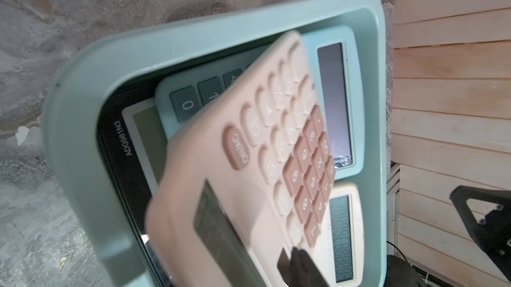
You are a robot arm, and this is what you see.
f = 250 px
Tell me the sideways distance I'd have to cover to line up with the pale teal calculator at [191, 88]. Measure in centimeters. Number only. Positive means right.
-3.1
Q: Based on the wrist camera image, which vertical direction must the end effector shift to point directly at the pale teal calculator at [191, 88]?
up
What's the along-axis gap between the gripper tips and the pale teal calculator at [191, 88]? Measure in centimeters. Number only.
6.6
